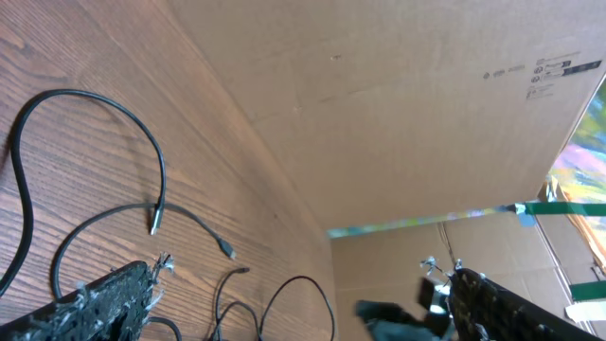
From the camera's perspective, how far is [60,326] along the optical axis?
6.1 centimetres

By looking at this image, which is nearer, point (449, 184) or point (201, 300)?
point (201, 300)

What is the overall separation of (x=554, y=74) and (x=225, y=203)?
2.332 ft

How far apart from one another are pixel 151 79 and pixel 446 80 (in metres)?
0.558

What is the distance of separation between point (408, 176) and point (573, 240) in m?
0.625

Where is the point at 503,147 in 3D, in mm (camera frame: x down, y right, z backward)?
(-66, 542, -831)

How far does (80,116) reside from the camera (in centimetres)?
29.0

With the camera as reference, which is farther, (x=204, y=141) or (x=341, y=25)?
(x=341, y=25)

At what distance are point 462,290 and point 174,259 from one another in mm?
357

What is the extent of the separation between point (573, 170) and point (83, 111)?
4.887 ft

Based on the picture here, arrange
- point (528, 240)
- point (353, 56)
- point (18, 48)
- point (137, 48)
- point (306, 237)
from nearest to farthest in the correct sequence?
point (18, 48)
point (137, 48)
point (353, 56)
point (306, 237)
point (528, 240)

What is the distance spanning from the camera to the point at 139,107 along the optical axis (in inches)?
14.56

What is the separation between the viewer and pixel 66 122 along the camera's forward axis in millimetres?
276

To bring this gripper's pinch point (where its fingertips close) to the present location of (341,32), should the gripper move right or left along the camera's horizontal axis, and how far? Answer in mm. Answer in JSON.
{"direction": "right", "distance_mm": 67}

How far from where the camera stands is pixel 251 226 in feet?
1.965

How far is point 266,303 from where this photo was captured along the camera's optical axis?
0.589m

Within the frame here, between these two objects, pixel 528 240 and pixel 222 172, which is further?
pixel 528 240

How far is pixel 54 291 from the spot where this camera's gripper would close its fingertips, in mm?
247

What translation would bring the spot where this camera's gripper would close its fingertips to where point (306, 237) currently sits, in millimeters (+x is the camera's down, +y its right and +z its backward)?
(170, 8, -861)

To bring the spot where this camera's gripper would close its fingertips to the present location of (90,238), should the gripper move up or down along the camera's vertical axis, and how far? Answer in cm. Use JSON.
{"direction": "down", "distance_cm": 2.6}

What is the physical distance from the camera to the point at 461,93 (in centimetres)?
67.2

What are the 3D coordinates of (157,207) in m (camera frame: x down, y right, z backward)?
(0.043, -0.171, -0.358)

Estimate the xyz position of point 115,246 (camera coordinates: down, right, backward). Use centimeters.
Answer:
(7.3, -18.4, -29.7)

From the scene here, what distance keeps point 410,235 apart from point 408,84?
73.4cm

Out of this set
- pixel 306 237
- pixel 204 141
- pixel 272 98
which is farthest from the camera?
pixel 306 237

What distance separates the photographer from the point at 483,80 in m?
0.644

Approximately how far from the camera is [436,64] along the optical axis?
1.999ft
